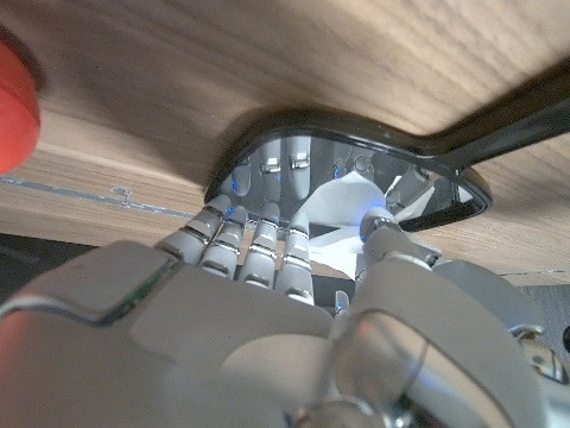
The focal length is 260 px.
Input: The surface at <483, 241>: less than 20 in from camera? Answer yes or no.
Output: yes
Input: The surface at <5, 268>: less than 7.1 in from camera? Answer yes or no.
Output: no
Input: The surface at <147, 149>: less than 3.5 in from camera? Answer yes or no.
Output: no
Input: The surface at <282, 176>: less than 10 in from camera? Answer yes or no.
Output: yes
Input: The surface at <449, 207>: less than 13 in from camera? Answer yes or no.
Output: yes
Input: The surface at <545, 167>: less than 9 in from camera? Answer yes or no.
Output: yes
